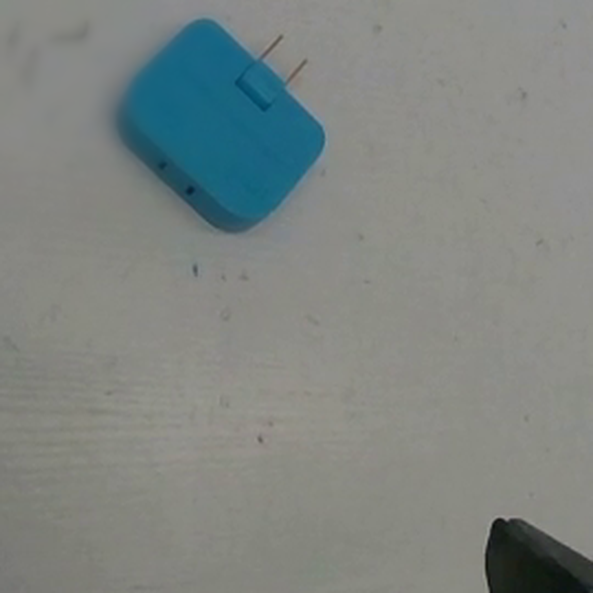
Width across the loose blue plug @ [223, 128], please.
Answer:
Around 6.4 centimeters across.
